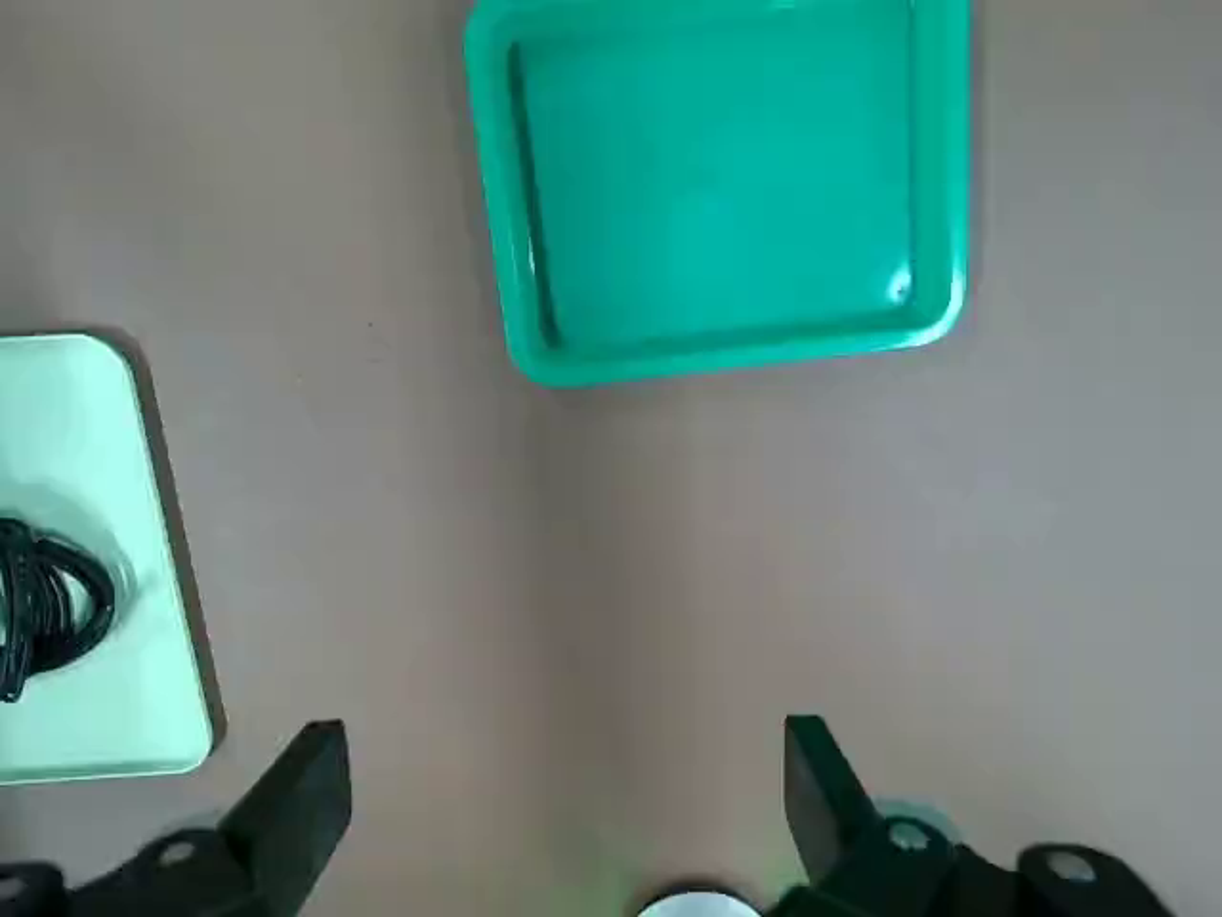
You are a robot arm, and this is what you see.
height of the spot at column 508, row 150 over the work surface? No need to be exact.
Roughly 2cm
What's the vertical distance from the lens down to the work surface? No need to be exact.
Roughly 56cm
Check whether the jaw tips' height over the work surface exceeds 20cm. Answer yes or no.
Yes
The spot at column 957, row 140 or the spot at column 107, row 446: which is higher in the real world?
The spot at column 957, row 140
